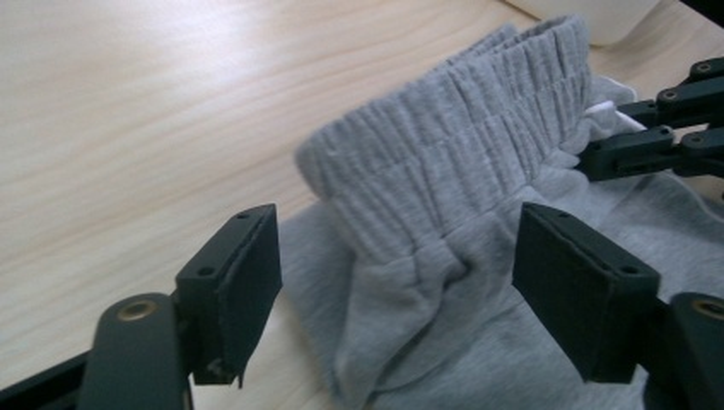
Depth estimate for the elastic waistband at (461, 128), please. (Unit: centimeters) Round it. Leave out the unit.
12
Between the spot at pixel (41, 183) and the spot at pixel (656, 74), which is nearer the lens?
spot at pixel (41, 183)
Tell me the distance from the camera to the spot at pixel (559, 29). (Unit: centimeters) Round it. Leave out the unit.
14
